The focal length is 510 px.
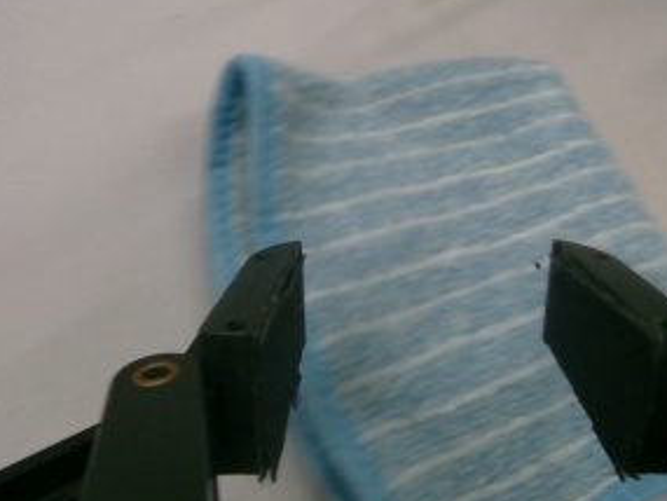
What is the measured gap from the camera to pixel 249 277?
3.49 inches

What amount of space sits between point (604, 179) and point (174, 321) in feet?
0.58

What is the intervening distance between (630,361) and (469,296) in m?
0.10

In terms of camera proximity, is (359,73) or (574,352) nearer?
(574,352)

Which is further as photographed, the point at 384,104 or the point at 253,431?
the point at 384,104

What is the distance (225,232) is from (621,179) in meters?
0.16

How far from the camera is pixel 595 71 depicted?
23.6 cm

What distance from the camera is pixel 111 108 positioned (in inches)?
8.17

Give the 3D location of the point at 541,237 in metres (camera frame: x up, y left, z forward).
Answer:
(0.005, -0.080, 0.188)

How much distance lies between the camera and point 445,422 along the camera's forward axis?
0.509ft

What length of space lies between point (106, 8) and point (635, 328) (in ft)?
0.82

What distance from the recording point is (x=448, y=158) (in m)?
0.20

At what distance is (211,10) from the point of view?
23.9cm

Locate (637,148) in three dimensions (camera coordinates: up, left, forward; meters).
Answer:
(0.045, -0.134, 0.213)

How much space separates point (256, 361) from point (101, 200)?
141 millimetres

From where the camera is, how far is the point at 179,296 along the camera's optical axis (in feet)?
0.56

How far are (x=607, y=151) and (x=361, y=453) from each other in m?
0.16

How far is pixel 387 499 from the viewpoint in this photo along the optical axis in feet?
0.47

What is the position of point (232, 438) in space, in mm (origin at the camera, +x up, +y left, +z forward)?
(-27, 14, 73)

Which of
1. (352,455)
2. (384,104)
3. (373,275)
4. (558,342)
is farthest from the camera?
(384,104)

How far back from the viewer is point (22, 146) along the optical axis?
197mm

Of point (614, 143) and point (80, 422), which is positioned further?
point (614, 143)

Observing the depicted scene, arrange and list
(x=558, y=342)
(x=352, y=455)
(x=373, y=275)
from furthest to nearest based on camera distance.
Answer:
(x=373, y=275) > (x=352, y=455) > (x=558, y=342)
